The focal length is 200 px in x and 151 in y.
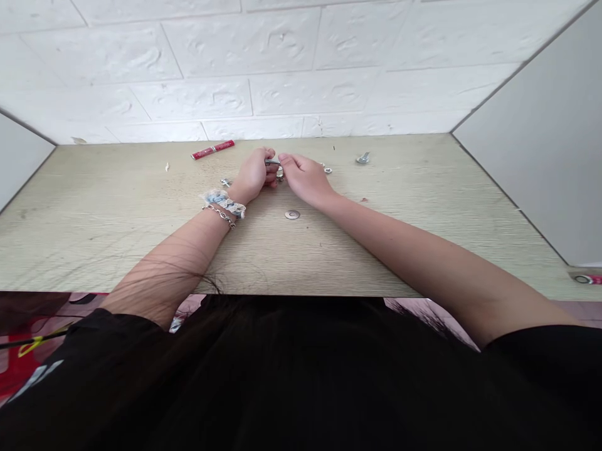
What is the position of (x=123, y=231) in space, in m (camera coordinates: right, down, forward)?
(-0.282, 0.012, 0.267)

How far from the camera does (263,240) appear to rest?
287 millimetres

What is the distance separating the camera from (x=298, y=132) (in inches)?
16.72

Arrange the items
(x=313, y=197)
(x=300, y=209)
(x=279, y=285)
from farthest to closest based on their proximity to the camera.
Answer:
(x=300, y=209) → (x=313, y=197) → (x=279, y=285)

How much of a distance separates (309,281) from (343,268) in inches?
2.02

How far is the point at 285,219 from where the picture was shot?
31.2 centimetres

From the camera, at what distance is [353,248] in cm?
29.8

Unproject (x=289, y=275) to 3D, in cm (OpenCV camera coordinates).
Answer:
(-1.7, 8.6, 26.3)

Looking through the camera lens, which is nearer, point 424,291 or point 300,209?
point 424,291

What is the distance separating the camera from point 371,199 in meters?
0.35

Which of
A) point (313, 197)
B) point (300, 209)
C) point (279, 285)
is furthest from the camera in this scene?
point (300, 209)

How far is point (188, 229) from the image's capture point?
0.22 m

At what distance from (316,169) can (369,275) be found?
7.83 inches

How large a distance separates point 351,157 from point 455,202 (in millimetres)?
193

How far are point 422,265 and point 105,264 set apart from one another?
407mm

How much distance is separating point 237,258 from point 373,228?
18.1 cm

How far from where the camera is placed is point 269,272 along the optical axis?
0.855 feet

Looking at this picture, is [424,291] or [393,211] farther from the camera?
[393,211]

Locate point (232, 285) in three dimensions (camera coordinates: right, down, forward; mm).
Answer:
(-88, 103, 245)

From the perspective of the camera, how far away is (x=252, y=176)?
0.27 m

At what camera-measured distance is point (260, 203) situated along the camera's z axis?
323mm

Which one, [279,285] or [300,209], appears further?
[300,209]

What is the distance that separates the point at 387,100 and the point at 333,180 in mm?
202
